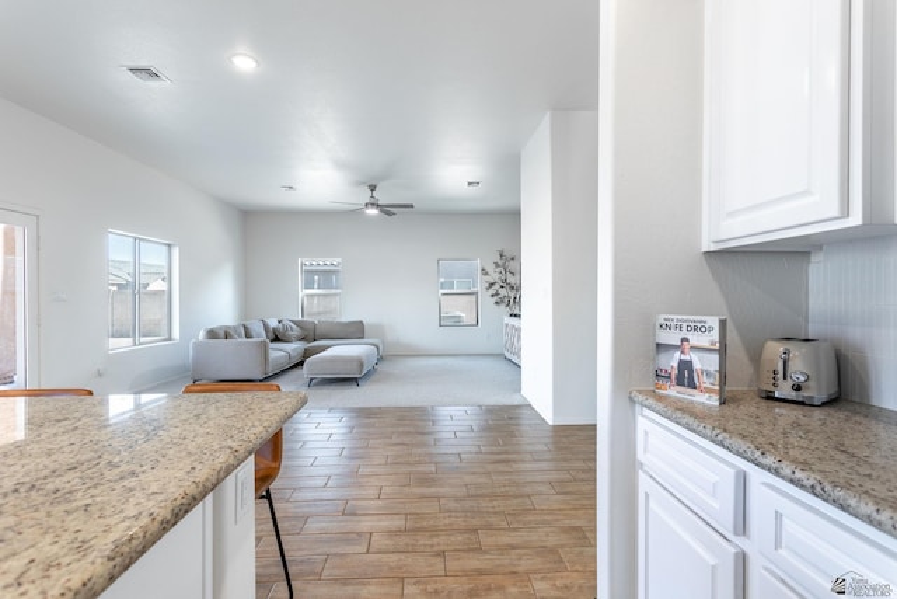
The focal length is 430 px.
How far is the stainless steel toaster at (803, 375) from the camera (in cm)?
127.9
